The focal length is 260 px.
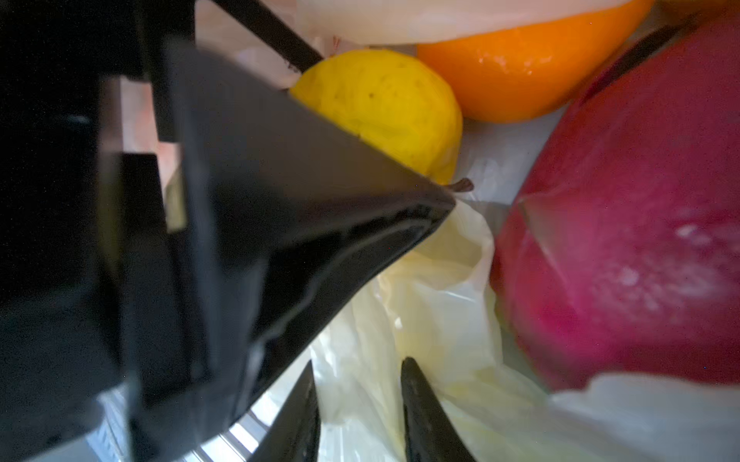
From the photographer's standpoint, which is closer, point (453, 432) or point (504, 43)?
point (453, 432)

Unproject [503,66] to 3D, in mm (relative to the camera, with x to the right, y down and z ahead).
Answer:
(46, -48, 84)

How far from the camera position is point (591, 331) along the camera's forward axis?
0.204ft

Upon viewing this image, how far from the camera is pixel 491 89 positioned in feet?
0.305

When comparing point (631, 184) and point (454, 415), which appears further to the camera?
point (454, 415)

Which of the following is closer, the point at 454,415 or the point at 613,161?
the point at 613,161

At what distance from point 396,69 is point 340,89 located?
0.74 inches

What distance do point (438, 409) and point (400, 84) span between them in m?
0.088

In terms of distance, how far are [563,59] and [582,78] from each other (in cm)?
1.3

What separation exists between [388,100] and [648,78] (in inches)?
2.47

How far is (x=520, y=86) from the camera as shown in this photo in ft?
0.287

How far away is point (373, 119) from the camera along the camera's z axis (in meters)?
0.082

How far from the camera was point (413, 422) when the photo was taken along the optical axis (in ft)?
0.242

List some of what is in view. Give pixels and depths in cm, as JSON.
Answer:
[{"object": "dragon fruit", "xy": [641, 240], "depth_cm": 5.2}, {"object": "lemon", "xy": [385, 104], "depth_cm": 8.1}]

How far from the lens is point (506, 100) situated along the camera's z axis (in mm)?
96

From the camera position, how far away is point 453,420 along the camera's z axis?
9.4cm

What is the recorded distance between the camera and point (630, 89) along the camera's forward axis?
0.065m

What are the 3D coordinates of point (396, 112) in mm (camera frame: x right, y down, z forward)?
(11, -33, 81)
